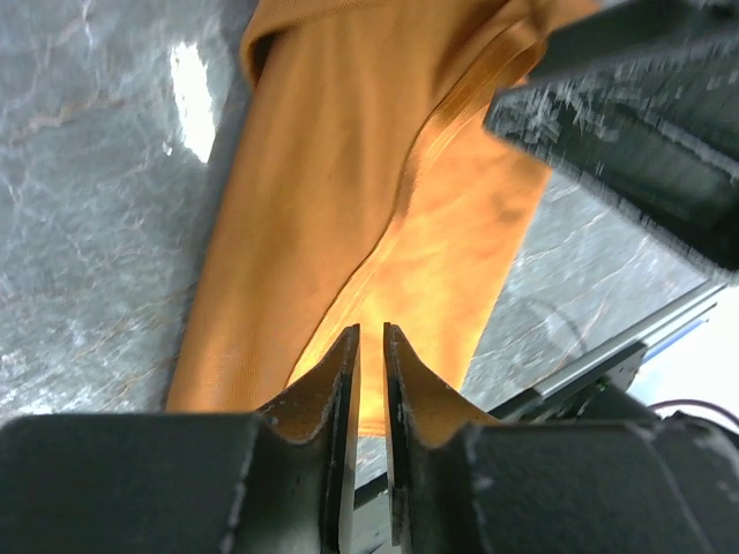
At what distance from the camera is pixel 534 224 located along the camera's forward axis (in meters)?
0.269

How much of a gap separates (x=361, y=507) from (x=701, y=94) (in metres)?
0.301

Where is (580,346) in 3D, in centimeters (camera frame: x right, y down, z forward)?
(18.3, 6.1, 40.5)

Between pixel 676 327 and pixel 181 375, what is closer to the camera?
pixel 181 375

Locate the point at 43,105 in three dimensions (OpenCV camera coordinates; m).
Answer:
(-0.086, -0.045, 0.116)

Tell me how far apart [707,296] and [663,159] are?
1.867ft

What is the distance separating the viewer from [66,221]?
0.131 m

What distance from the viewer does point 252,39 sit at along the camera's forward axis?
0.129 metres

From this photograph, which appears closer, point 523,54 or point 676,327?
point 523,54

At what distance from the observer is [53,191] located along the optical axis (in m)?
0.126

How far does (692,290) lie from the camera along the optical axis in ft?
1.713

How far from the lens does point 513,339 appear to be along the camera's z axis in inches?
12.78

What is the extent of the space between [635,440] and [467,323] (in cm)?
21.3

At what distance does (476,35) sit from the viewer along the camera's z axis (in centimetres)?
14.8

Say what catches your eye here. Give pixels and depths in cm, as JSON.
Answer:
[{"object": "napkin", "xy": [348, 173], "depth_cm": 15.7}]

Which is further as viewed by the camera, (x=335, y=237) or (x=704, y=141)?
(x=335, y=237)

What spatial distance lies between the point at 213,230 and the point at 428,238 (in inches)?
3.84

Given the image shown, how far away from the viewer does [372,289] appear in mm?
204
